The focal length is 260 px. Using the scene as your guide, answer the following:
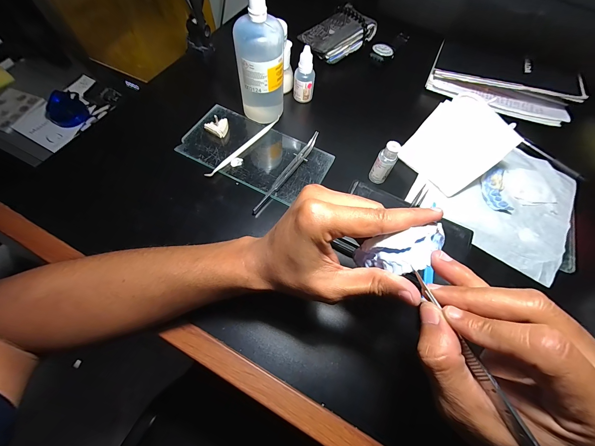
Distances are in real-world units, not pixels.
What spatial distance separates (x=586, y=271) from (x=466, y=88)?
31.7 cm

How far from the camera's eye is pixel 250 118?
391 millimetres

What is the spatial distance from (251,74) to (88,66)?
0.67 metres

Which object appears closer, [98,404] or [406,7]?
[406,7]

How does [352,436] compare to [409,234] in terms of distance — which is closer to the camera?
[409,234]

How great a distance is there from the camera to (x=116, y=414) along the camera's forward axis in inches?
34.04

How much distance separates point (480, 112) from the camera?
32.4 cm

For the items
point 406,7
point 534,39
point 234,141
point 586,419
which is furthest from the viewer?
point 406,7

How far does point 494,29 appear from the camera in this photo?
0.46 meters

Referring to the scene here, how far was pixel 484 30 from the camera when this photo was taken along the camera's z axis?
0.47 m

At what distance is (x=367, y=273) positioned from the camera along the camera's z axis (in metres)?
0.18

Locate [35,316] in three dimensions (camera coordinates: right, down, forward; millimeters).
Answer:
(-200, 72, 199)

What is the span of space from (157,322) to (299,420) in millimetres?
155

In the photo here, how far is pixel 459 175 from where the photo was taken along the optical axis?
0.33 meters

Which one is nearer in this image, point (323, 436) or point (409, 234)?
point (409, 234)

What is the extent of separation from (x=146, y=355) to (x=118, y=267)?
0.91 metres

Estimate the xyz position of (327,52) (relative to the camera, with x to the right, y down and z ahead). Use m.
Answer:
(0.049, -0.283, 0.434)

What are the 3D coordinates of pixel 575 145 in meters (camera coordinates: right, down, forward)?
(0.488, -0.136, 0.458)

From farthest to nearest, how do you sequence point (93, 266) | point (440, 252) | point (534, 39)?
point (534, 39)
point (93, 266)
point (440, 252)

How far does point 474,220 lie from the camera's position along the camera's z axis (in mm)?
327

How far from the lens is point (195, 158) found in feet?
1.15

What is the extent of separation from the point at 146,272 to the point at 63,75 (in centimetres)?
77.6

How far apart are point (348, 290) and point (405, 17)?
58.9 centimetres
